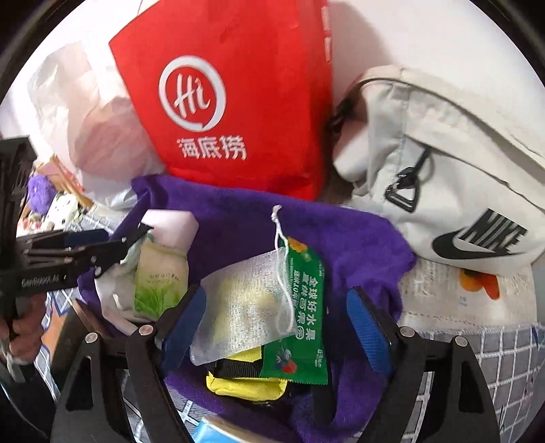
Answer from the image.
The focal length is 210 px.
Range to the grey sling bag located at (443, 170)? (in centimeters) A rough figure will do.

Approximately 13 cm

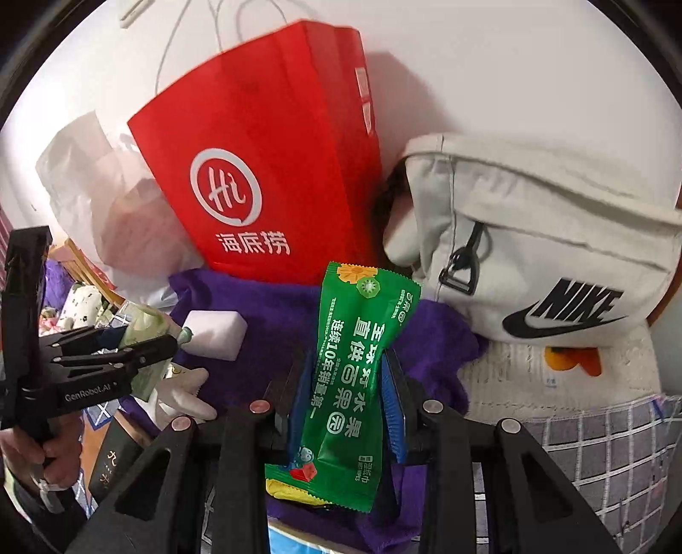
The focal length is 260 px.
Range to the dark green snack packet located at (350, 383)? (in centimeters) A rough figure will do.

Approximately 11 cm

